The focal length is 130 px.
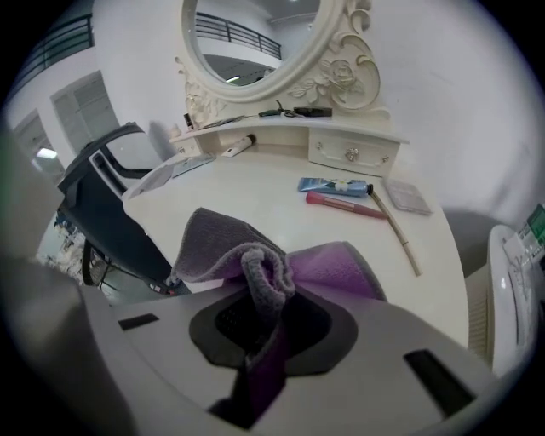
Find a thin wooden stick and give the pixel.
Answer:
(393, 222)

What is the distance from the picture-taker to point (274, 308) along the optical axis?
74mm

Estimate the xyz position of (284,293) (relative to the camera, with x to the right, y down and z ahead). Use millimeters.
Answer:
(6, 50, 78)

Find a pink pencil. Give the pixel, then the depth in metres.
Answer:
(345,205), 0.162 metres

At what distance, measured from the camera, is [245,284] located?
3.36 inches

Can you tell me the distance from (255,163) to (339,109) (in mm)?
239

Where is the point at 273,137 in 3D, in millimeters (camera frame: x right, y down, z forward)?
(-4, -259, 382)

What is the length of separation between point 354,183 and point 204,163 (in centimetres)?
42.0

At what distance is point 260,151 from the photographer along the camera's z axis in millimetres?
360

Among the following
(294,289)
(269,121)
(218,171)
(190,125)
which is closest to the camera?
(294,289)

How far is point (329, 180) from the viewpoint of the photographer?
0.195 meters

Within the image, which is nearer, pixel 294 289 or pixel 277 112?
pixel 294 289

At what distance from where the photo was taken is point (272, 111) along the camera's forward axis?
291 mm

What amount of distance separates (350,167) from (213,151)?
1.629 feet

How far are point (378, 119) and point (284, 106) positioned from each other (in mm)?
233

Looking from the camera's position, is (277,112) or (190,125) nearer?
(277,112)

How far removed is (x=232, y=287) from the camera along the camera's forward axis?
8.2 centimetres

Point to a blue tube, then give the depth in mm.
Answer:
[334,186], 187 mm

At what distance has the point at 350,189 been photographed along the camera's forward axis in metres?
0.179

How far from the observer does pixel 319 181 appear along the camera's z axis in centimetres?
19.7
